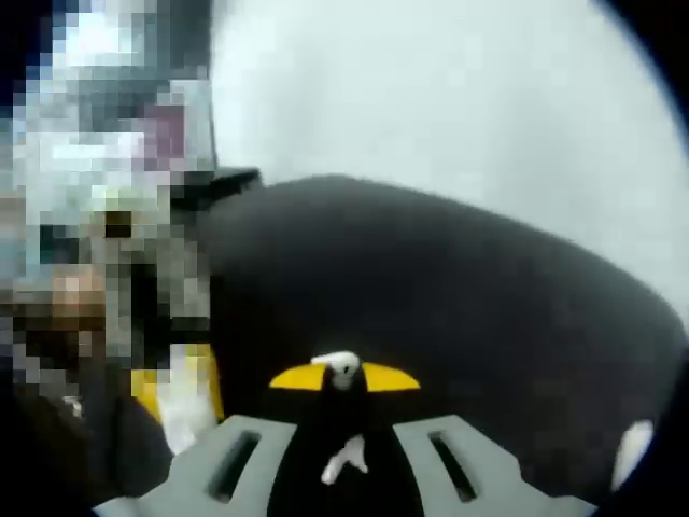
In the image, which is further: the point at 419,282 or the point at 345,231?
the point at 345,231

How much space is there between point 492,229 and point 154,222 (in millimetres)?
425

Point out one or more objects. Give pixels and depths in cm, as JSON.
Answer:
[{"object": "earphone", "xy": [339, 367], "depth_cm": 11.3}]

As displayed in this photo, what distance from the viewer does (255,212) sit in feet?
1.397

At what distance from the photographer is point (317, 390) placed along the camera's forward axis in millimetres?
80

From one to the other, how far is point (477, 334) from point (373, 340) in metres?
0.081

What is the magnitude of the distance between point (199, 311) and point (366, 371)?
11.4 cm

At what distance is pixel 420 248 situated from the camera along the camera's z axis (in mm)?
268

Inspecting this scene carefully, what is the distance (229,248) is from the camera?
0.291m

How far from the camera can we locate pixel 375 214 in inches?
14.65

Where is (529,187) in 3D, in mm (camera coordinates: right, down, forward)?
(358, -141, 318)

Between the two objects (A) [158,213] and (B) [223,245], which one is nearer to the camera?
(A) [158,213]

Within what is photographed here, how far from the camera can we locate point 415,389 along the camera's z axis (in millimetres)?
80

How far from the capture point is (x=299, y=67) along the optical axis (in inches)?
22.91

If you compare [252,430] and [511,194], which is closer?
[252,430]

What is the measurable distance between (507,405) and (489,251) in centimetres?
21.0

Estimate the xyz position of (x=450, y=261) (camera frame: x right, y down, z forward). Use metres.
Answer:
(0.119, 0.001, 0.238)

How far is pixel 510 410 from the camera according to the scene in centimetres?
8.7
